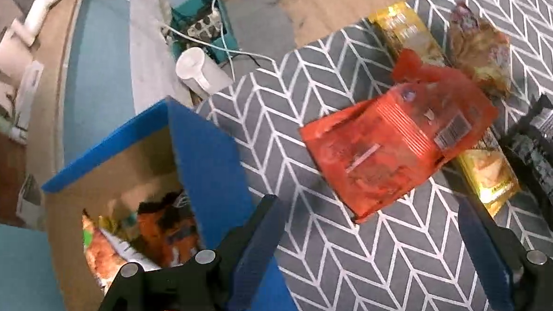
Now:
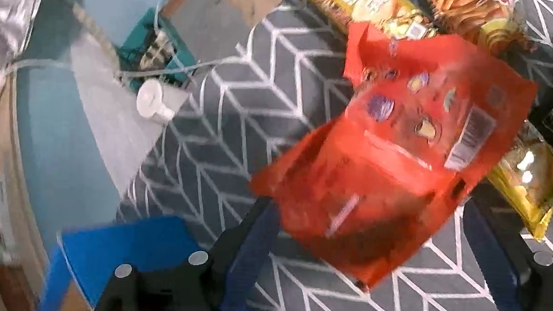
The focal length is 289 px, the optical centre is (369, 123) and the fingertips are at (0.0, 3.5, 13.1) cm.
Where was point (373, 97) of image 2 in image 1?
[405, 88]
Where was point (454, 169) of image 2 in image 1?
[439, 145]
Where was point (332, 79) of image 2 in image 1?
[377, 81]
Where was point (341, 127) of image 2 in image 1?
[381, 100]
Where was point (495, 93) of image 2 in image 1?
[474, 110]
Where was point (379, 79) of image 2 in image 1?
[410, 82]
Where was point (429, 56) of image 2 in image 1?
[441, 76]
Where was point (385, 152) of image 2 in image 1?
[404, 120]
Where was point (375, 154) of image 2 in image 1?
[398, 120]
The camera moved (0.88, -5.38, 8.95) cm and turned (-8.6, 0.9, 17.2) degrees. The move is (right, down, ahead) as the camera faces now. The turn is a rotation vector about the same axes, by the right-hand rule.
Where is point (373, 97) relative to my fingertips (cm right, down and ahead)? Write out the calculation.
In image 1: (405, 88)
Lens distortion: small
Without the rotation = (405, 88) rotated by (8.6, -0.9, -17.2) degrees = (383, 35)
Disparity in y = 35 - 97 = -62 px
Pixels from centre = 35 - 123 = -88 px
Depth = (focal length × move down - pixels from centre × move ahead) / disparity = (289 × (-5.38) - (-88) × 8.95) / (-62) = (-1554.82 - (-787.6)) / (-62) = -767.22 / (-62) = 12.4 cm
Right of the camera = (x - centre x) × depth / focal length = (373 - 369) × 12.4 / 289 = 0.2 cm
Down from the camera = (y - centre y) × depth / focal length = (97 - 123) × 12.4 / 289 = -1.1 cm
From the fingertips = (right, down, depth) - fingertips = (0.2, -1.1, 12.4) - (0.0, 3.5, 13.1) = (0.2, -4.6, -0.7) cm
Is that point where the fingertips would close? no
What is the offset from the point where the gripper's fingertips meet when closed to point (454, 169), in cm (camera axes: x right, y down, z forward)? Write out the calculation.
In image 1: (439, 145)
Lens distortion: small
Without the rotation = (439, 145) rotated by (8.6, -0.9, -17.2) degrees = (432, 81)
Disparity in y = 81 - 169 = -88 px
Pixels from centre = 81 - 123 = -42 px
Depth = (focal length × move down - pixels from centre × move ahead) / disparity = (289 × (-5.38) - (-42) × 8.95) / (-88) = (-1554.82 - (-375.9)) / (-88) = -1178.92 / (-88) = 13.4 cm
Right of the camera ≈ 4.1 cm
Down from the camera ≈ 2.2 cm
From the fingertips = (right, down, depth) - fingertips = (4.1, 2.2, 13.4) - (0.0, 3.5, 13.1) = (4.1, -1.3, 0.3) cm
Is that point where the fingertips would close? maybe
